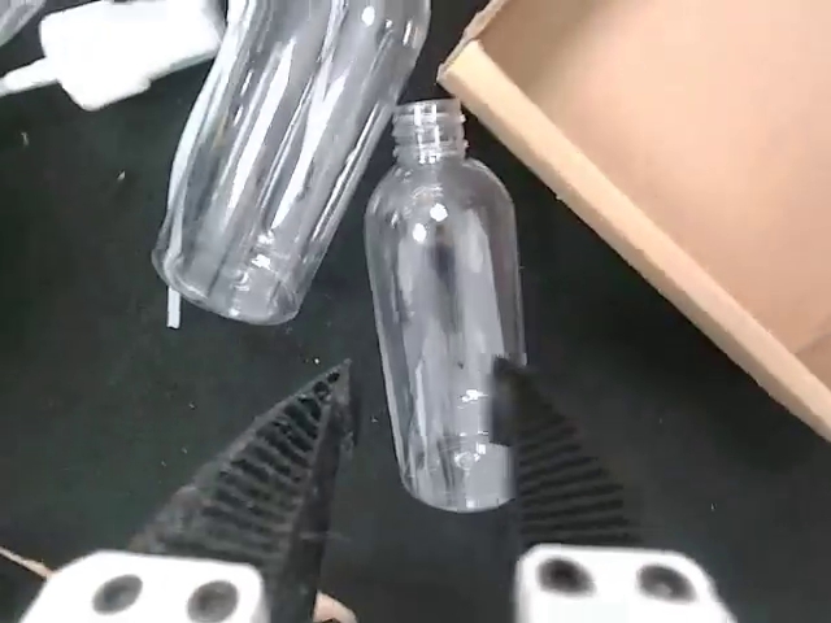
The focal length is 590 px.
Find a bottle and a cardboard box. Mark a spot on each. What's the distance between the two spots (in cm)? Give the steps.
Bottle: at (439, 214), depth ≈ 15.1 cm
Cardboard box: at (673, 120), depth ≈ 18.1 cm
Offset across the image ≈ 8.0 cm
Depth offset = 18.1 − 15.1 = 3.0 cm
Distance = √(offset across the image² + depth offset²) = √(8.0² + 3.0²) = 8.5 cm
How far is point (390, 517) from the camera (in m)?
0.223
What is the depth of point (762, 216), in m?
0.191
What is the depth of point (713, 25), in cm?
17.2
